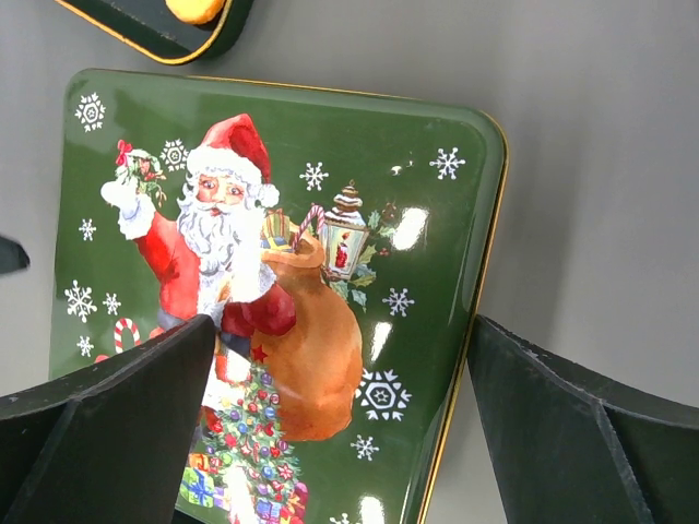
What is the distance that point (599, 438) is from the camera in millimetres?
72

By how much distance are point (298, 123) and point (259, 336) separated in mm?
71

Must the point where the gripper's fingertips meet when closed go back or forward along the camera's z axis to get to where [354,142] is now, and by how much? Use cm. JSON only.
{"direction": "back", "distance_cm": 2.4}

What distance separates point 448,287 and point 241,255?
0.068 metres

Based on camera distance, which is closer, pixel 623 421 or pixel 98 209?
pixel 623 421

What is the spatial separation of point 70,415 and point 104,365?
0.089 ft

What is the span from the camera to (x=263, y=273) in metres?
0.142

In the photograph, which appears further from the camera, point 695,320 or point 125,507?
point 695,320

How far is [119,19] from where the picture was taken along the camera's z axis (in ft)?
0.697

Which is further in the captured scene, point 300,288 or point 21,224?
point 21,224

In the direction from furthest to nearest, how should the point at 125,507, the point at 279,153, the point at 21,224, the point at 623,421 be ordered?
the point at 21,224, the point at 279,153, the point at 125,507, the point at 623,421

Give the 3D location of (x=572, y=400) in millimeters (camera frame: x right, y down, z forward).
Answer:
(43, 26, 81)

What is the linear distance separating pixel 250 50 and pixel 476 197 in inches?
5.69

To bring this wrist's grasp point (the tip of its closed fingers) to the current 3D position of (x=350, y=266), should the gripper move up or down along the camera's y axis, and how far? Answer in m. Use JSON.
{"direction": "up", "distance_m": 0.020}

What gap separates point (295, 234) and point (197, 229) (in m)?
0.037

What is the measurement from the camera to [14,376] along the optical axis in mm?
314

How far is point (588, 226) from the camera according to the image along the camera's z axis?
159 millimetres

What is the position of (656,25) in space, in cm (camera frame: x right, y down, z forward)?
(10.4, -8.1, 14.3)

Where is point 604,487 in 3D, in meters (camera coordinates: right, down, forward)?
(0.043, 0.037, 0.071)

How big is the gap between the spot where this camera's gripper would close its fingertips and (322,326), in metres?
0.012

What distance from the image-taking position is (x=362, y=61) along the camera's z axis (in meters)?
0.182

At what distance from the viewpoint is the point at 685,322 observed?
152 mm

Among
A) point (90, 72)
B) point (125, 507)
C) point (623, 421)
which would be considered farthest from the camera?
point (90, 72)

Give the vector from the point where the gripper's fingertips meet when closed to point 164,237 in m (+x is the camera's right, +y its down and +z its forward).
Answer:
(-0.062, -0.030, 0.003)

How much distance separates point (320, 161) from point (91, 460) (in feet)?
0.309

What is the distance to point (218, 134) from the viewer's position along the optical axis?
0.140m

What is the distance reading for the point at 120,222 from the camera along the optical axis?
15.9cm
